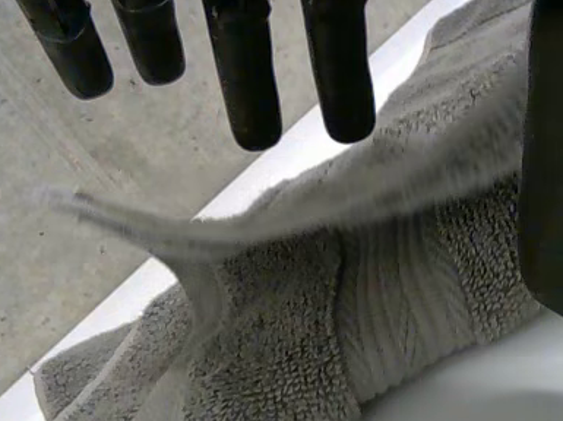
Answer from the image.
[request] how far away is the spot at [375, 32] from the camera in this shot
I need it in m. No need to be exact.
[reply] Approx. 0.86 m
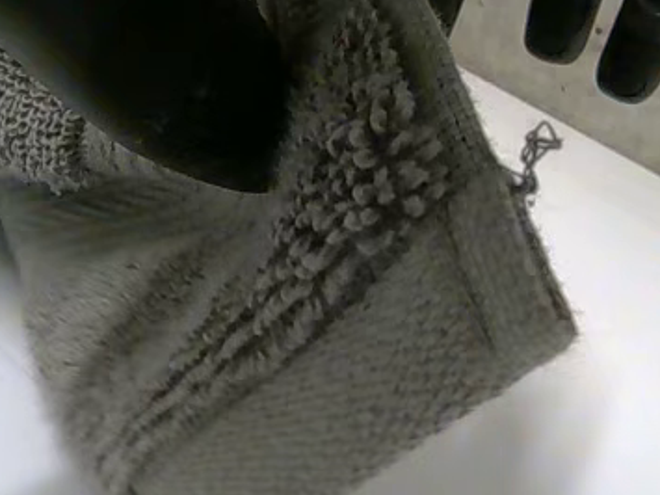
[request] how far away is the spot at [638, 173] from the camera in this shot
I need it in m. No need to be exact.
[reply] Approx. 0.57 m
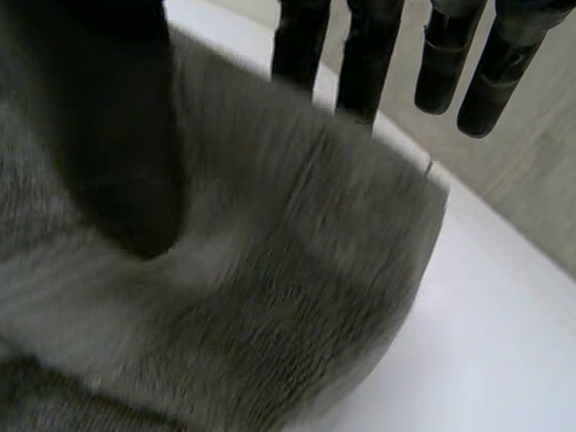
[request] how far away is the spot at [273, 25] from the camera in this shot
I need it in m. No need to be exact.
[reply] Approx. 0.92 m
